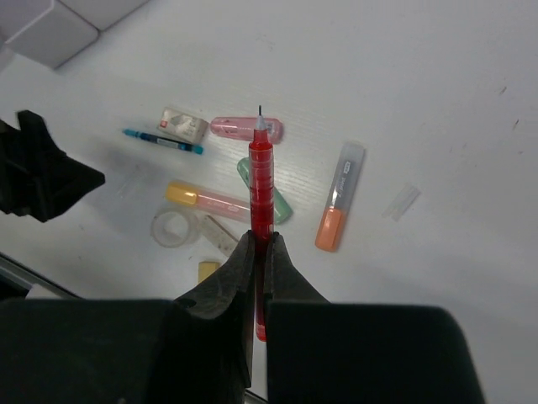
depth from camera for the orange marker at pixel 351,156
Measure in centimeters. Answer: 35.1 cm or so.
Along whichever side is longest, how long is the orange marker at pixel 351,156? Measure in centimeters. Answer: Best guess, 11.8 cm.
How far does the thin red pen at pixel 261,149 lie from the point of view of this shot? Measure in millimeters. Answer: It's about 124 mm away.
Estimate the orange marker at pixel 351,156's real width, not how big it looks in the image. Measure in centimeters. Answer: Around 2.4 cm across.
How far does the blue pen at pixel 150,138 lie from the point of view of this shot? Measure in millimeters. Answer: Looks like 411 mm.
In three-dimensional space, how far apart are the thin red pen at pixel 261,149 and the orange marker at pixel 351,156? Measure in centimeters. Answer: Estimated: 24.5 cm.
